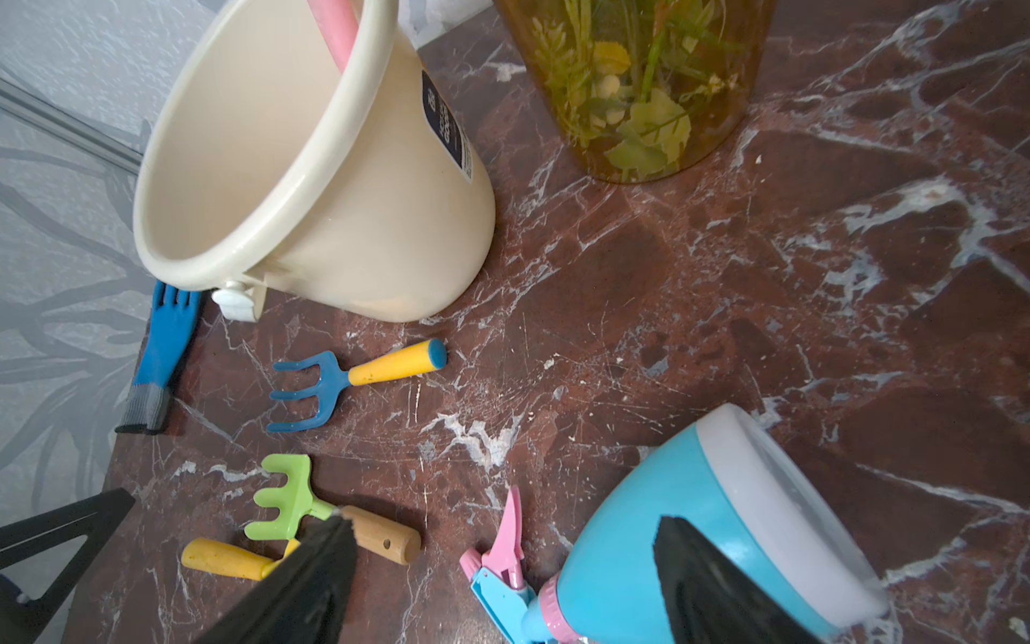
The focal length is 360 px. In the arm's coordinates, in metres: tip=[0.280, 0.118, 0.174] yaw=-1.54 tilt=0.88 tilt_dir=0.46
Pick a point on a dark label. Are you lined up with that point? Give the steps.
Dark label: pixel (452, 137)
Spot straight below the gripper: (619, 483)
Gap right in the picture ~ -0.073 m
Gap up in the picture ~ 0.205 m
Picture right, in the arm's axes = (cos(yaw), sin(yaw)) = (cos(-1.54), sin(-1.54)) = (0.031, -1.000)
Picture up, in the arm's axes = (-sin(yaw), cos(yaw)) = (1.000, 0.031)
Move = gap right * picture right + gap up * picture up = -0.073 * (0.031, -1.000) + 0.205 * (1.000, 0.031) = (0.203, 0.079) m
Target = tip + move = (0.280, 0.118) + (0.203, 0.079) = (0.483, 0.197) m
Length of the move = sqrt(0.203**2 + 0.079**2) = 0.218 m
Lined up (within 0.02 m)? 0.218 >= 0.02, so no
